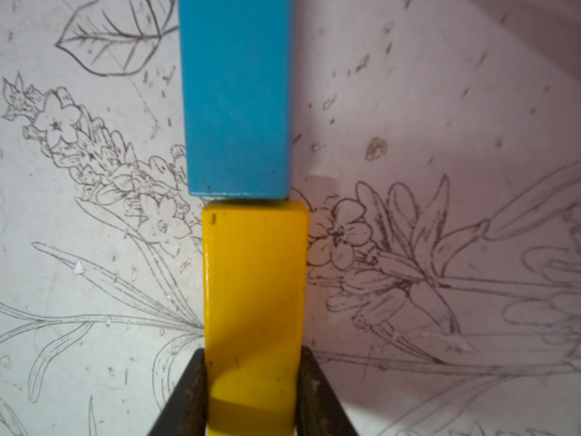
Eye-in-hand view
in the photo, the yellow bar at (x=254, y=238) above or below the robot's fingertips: above
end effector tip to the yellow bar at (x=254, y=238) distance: 0.05 metres
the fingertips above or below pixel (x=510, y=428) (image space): above
